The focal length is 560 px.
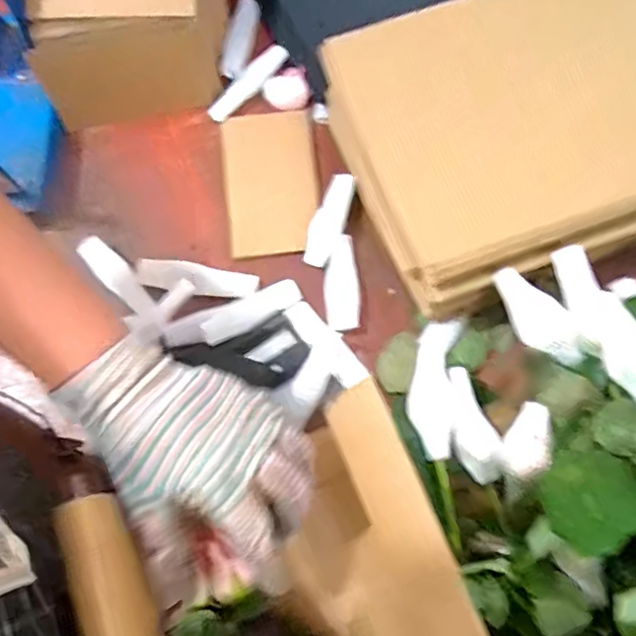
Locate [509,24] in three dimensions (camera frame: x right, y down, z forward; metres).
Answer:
(0.164, -0.252, 0.496)

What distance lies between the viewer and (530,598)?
373 mm

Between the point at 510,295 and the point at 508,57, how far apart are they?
244 mm

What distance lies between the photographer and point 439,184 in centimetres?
59.9

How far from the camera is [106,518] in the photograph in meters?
0.274

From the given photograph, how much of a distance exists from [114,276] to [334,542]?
0.276 meters

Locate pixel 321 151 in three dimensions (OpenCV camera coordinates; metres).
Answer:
(0.004, -0.158, 0.542)

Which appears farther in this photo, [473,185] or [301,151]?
[473,185]

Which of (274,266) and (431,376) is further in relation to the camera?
(274,266)

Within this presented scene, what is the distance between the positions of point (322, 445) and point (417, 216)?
33.8 centimetres

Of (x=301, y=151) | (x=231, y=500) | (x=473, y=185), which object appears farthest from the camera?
(x=473, y=185)

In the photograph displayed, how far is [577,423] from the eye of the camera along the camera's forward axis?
15.05 inches

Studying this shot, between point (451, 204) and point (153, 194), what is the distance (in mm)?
310

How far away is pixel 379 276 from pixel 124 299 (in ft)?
0.702

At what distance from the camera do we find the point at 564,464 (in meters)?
0.350

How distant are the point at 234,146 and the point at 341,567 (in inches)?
14.71

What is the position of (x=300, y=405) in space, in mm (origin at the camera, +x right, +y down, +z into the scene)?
(-14, 68, 430)

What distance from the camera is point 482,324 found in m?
0.473

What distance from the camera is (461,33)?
49.3cm

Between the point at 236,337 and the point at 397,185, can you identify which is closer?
the point at 236,337

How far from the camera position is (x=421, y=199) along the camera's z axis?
1.988ft

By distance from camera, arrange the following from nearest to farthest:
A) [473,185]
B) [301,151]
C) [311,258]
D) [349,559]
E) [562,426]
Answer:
[349,559] < [562,426] < [311,258] < [301,151] < [473,185]

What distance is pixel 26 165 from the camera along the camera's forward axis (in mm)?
486
